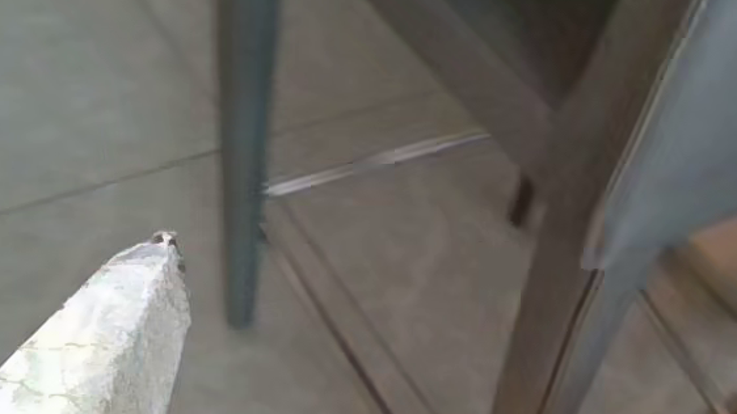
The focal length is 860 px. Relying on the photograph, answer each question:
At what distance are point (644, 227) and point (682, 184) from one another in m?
0.024

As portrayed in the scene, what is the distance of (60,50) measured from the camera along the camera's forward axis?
1.222 meters

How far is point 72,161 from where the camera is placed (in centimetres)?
108.3

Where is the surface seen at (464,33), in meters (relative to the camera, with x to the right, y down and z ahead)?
(0.044, -0.076, 0.386)

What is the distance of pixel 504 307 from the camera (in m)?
1.004

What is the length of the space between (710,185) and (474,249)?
72.4 centimetres

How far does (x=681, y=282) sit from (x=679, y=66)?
83.4 cm

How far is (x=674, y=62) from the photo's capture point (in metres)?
0.275

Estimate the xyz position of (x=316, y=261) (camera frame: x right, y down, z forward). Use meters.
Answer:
(-0.059, 0.066, 1.011)

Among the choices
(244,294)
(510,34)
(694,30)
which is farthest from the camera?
(244,294)

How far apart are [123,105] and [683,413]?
80.2 centimetres

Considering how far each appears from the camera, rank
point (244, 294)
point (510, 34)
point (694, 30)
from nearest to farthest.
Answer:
point (694, 30) → point (510, 34) → point (244, 294)

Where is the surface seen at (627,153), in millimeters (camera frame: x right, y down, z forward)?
(94, -19, 306)

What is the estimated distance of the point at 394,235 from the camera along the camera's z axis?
105.7cm

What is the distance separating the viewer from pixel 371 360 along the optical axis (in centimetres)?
92.0

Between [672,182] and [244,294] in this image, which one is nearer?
[672,182]

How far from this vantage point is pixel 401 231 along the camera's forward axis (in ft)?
3.485

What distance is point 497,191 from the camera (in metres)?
1.133

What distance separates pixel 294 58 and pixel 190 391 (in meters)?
0.578

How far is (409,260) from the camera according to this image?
1.029m

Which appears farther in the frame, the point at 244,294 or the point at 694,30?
the point at 244,294

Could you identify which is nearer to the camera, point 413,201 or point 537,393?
point 537,393

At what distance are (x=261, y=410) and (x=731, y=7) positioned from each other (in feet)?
2.289
